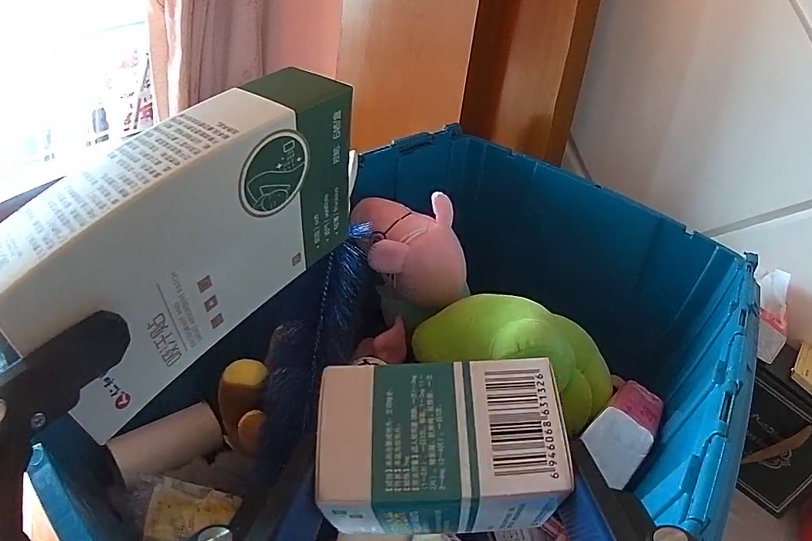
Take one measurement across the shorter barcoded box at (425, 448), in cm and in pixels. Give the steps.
Physical span ≈ 5.7 cm
Edge pixels: (316, 453), (568, 443)
Span in pixels = √((568 − 316)² + (453 − 443)²) = 252 px
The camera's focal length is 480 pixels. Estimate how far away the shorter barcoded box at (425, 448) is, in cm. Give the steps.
Distance from the camera = focal length × physical span / span in pixels = 480 × 5.7 / 252 = 10.9 cm
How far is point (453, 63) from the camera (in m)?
0.585
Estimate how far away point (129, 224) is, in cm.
10.5
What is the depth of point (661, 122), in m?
0.566
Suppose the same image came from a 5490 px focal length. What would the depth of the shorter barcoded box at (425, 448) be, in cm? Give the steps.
Distance from the camera = focal length × physical span / span in pixels = 5490 × 5.7 / 252 = 124.2 cm
